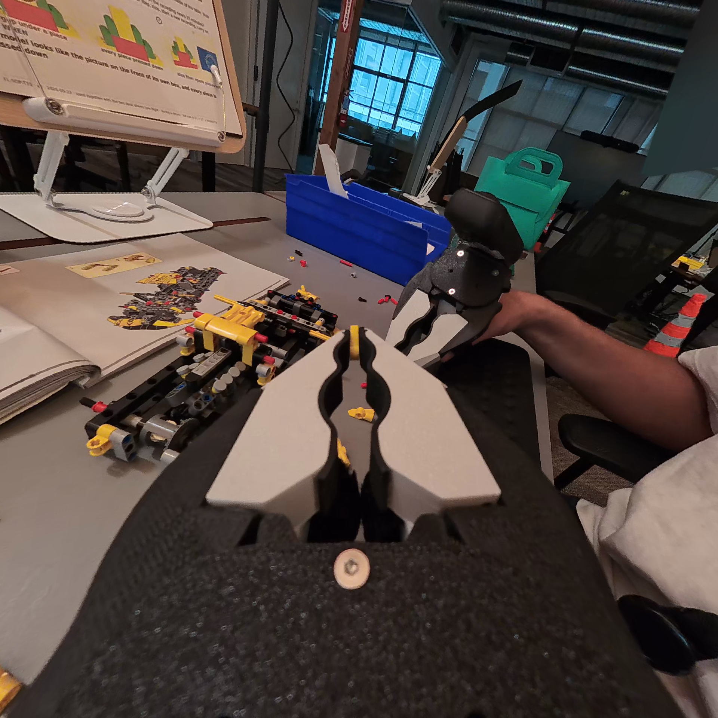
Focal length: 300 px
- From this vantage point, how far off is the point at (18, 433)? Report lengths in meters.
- 0.179 metres
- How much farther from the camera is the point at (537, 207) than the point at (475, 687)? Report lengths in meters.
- 1.110 metres
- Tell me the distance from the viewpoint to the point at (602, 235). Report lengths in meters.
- 1.105 metres
